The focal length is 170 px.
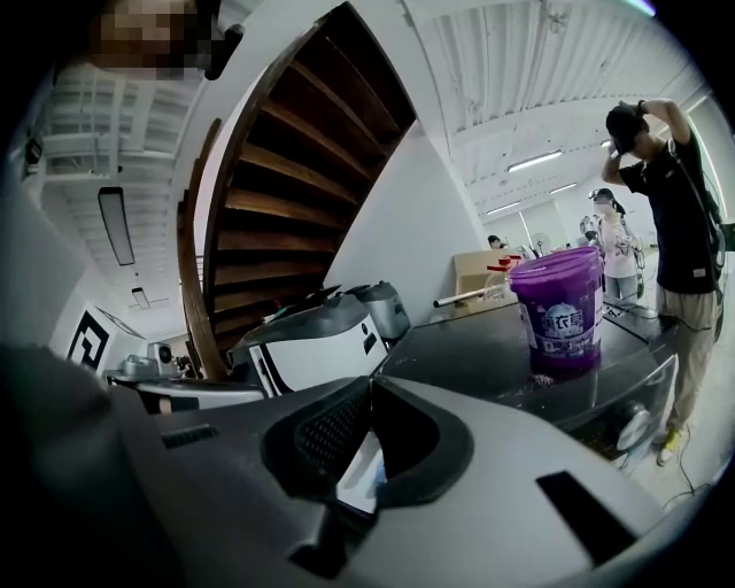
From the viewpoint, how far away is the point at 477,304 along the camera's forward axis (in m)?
0.779

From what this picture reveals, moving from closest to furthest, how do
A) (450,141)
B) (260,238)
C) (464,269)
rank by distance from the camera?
(260,238) → (464,269) → (450,141)

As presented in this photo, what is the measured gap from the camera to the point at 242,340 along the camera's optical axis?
2.115 feet

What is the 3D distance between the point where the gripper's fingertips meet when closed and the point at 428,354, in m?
0.393

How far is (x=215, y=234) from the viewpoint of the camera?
792 mm

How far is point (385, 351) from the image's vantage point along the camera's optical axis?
0.878 meters

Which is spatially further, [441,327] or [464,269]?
[464,269]

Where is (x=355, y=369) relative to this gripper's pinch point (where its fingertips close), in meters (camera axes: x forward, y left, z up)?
(0.484, 0.055, -0.223)

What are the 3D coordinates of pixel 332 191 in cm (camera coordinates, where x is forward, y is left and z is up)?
(129.9, 33.3, 83.5)

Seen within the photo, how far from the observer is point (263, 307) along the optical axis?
65.35 inches

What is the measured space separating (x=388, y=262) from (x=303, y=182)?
103.9 cm

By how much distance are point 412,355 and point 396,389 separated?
418 mm

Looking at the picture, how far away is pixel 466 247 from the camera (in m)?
1.406

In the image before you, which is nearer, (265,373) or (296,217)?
(265,373)

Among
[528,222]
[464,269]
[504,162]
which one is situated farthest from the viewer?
[528,222]

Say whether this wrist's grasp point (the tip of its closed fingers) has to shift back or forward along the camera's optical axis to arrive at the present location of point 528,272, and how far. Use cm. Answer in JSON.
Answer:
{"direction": "forward", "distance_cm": 9.9}

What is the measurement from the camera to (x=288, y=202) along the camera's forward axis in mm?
1158

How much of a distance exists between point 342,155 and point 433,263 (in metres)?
1.198

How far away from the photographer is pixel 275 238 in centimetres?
125.5

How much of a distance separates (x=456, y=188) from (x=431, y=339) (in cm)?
146.3

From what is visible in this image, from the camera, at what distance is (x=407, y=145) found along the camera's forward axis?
1399 mm

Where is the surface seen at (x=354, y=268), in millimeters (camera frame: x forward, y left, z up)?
(1882, 202, 264)

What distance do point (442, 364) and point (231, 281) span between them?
143.2cm

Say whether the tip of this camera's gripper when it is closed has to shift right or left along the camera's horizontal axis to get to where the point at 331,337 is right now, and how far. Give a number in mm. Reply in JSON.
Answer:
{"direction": "left", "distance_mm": 132}

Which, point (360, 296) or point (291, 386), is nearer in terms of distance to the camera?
point (291, 386)

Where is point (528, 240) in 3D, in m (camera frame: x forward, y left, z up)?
(4.038, -4.648, 1.541)

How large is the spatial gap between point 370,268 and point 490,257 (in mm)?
1138
